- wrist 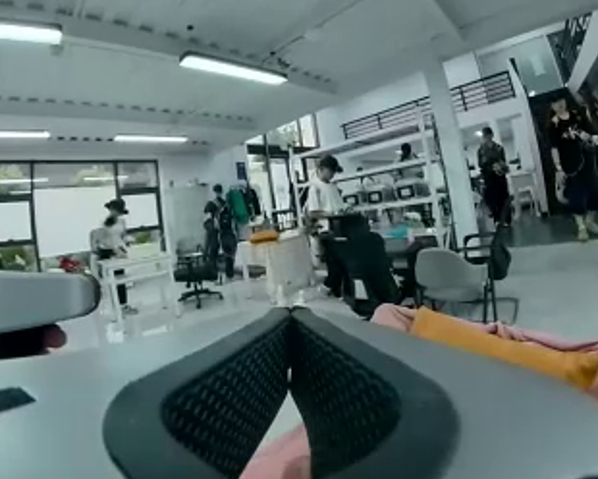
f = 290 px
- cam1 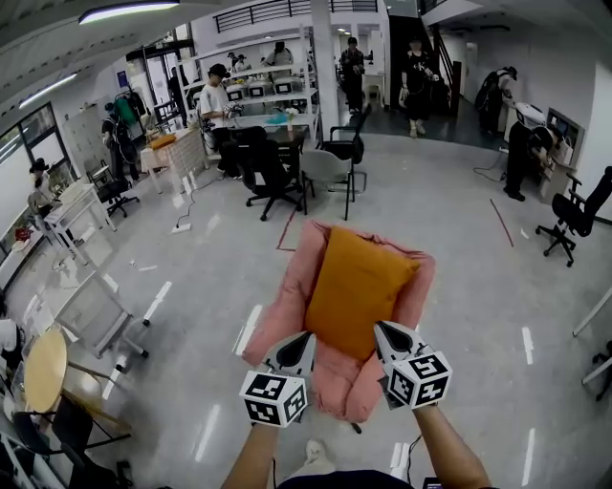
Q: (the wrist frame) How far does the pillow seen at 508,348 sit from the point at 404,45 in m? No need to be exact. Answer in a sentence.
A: The segment joining the point at 404,45 and the pillow seen at 508,348 has a length of 3.5m.
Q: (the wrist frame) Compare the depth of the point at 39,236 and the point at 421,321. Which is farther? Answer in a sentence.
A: In terms of distance to the camera, between the point at 39,236 and the point at 421,321 the larger belongs to the point at 39,236.
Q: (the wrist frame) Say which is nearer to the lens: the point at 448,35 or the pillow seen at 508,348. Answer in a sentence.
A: Measured from the camera, the closer of the point at 448,35 and the pillow seen at 508,348 is the pillow seen at 508,348.
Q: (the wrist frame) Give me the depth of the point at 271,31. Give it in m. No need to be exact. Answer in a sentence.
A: The scene depth at the point at 271,31 is 2.3m.
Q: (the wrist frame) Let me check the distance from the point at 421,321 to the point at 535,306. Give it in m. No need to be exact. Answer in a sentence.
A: The segment joining the point at 421,321 and the point at 535,306 has a length of 2.3m.
